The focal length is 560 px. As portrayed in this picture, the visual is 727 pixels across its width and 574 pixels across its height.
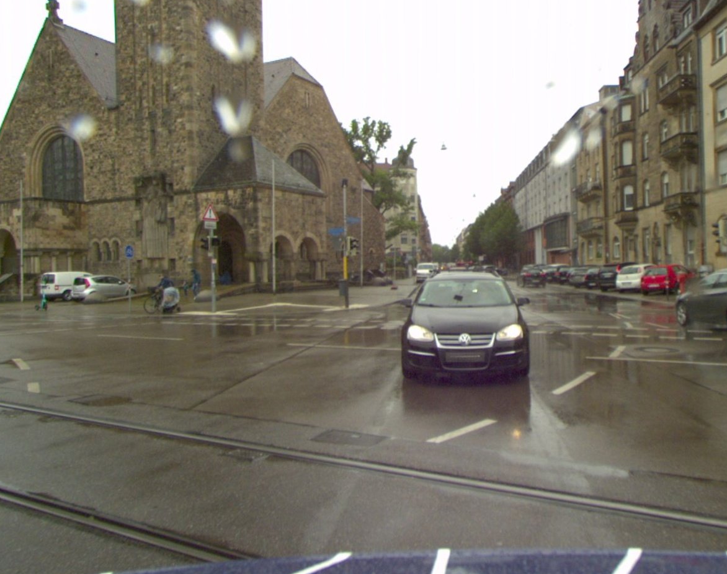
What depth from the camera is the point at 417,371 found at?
7.04 meters

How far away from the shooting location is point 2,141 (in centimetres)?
4908

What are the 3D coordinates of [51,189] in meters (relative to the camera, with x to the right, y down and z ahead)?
(-23.27, -7.56, 47.17)

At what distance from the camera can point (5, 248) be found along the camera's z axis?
147 ft

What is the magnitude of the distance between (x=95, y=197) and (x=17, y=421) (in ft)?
131

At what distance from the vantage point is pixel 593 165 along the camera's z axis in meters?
53.0

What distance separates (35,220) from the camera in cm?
4092

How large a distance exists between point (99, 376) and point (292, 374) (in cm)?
310

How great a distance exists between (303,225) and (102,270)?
50.2 feet

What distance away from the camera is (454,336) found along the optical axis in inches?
294

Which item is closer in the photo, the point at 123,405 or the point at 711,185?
the point at 123,405

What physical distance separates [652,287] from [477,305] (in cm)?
1903

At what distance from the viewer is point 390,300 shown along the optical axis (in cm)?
2864

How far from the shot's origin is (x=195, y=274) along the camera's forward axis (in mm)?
38617

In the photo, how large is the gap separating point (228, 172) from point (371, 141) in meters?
44.9

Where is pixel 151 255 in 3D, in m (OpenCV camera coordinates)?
(-13.54, -2.14, 39.81)

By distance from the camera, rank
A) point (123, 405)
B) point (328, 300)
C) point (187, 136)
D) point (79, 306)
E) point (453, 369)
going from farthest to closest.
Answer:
point (187, 136), point (79, 306), point (328, 300), point (123, 405), point (453, 369)

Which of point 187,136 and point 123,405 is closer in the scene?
point 123,405

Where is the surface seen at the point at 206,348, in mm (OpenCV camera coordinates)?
(-3274, 1322, 12996)

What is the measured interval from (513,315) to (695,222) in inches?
1168

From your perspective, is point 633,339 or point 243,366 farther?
point 633,339

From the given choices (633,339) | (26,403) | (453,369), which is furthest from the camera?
(633,339)

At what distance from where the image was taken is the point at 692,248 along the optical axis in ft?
110
